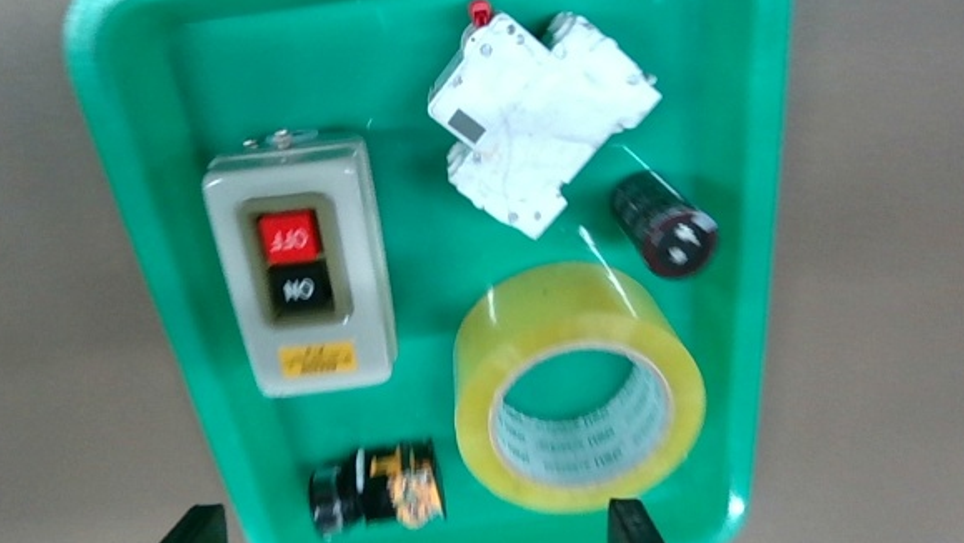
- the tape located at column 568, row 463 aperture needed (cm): 11
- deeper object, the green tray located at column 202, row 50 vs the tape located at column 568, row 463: tape
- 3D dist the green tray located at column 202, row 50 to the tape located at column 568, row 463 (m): 0.25
